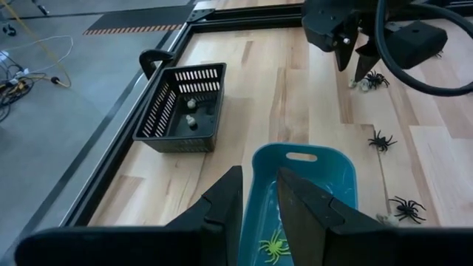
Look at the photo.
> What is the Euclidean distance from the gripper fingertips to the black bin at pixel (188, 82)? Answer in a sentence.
From the fingertips, the distance to the black bin at pixel (188, 82) comes to 34.0 centimetres.
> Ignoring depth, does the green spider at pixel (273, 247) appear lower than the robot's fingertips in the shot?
Yes.
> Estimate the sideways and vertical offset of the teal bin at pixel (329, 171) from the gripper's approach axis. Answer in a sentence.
To line the gripper up with the teal bin at pixel (329, 171) in its own frame, it should move 9.0 centimetres right and 7.2 centimetres down.
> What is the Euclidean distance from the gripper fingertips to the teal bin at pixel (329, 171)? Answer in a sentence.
From the fingertips, the distance to the teal bin at pixel (329, 171) comes to 18.0 centimetres.
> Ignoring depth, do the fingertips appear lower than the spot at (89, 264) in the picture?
No.
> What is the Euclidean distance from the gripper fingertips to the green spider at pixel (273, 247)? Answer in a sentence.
From the fingertips, the distance to the green spider at pixel (273, 247) comes to 17.2 centimetres.
